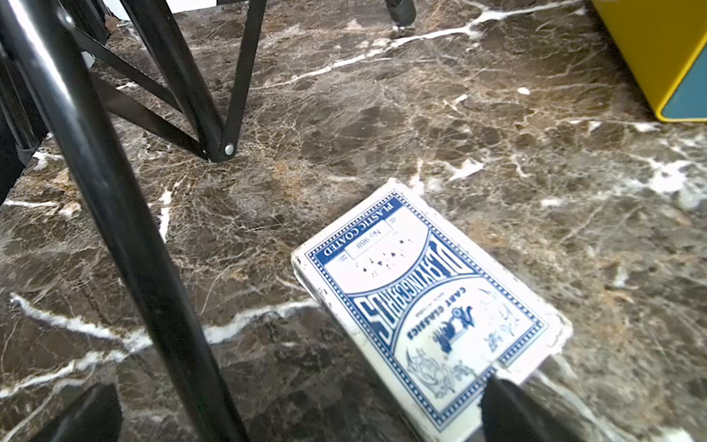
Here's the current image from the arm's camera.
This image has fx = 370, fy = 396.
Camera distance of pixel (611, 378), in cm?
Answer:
The camera is 16.0 centimeters from pixel (611, 378).
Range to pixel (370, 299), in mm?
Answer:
Looks like 158 millimeters.
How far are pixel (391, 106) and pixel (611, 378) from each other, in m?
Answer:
Close to 0.168 meters.
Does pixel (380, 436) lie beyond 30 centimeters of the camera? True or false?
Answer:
False
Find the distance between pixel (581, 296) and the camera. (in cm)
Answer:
Pixel (581, 296) sits about 17.7 centimeters away.
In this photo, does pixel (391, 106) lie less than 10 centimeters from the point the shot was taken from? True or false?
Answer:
False
